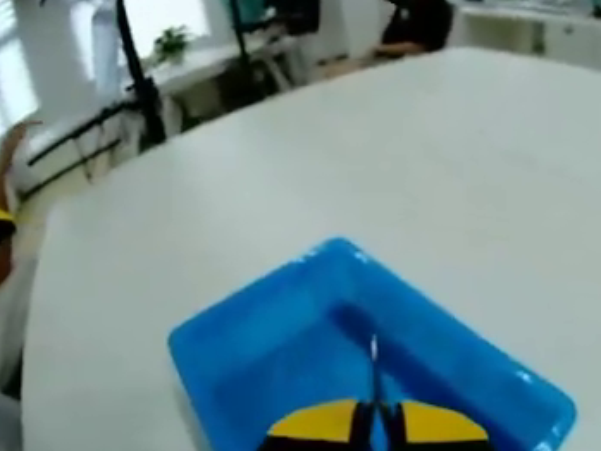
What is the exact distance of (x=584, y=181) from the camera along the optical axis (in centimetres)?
29.1

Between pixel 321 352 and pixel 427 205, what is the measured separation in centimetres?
17.7

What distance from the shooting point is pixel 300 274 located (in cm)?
22.1

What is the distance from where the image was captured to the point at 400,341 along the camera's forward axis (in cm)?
20.0

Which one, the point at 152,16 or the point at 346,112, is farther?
the point at 152,16

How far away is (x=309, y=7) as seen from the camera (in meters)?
2.109

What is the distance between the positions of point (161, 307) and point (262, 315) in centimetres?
12.6

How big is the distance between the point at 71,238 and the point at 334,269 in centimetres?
43.0

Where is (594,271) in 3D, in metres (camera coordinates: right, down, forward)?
(0.215, 0.035, 0.204)

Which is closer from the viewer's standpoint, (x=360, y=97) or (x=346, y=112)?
(x=346, y=112)

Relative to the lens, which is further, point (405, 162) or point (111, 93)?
point (111, 93)

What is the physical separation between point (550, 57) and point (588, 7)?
2772 mm

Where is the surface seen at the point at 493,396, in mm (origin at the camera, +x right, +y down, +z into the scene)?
(86, 81, 138)

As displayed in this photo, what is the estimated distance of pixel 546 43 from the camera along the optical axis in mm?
1821

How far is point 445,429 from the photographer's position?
0.250ft

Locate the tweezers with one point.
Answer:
(374, 370)

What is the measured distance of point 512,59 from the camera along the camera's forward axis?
77.7 centimetres

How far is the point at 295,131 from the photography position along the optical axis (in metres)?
0.564
